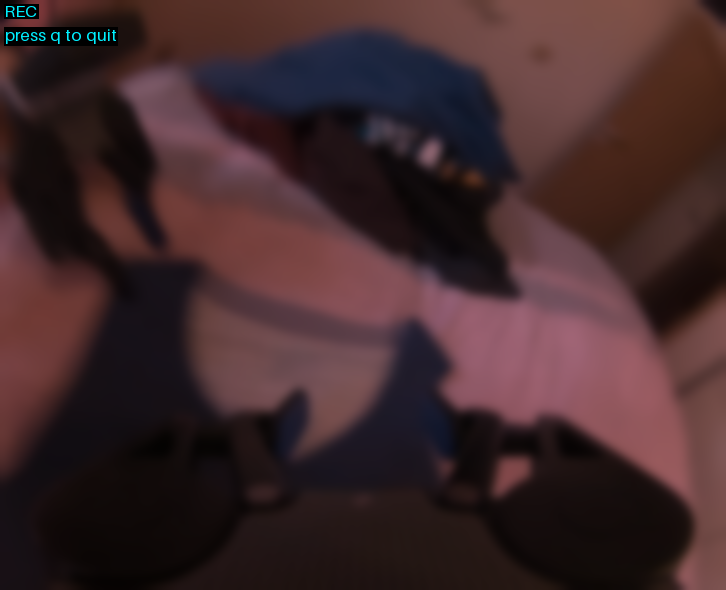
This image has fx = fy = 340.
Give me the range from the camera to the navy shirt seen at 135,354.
Roughly 20.3 centimeters
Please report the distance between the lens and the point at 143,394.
Roughly 19.2 centimeters
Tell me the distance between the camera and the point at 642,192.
Roughly 139.8 centimeters
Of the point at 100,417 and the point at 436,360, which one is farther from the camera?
The point at 436,360
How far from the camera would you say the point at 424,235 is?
Roughly 37.6 centimeters
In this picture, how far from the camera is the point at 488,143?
Roughly 34.0 centimeters
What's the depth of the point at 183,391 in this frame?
Roughly 20.8 centimeters
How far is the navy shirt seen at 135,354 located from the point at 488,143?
Roughly 40.6 centimeters
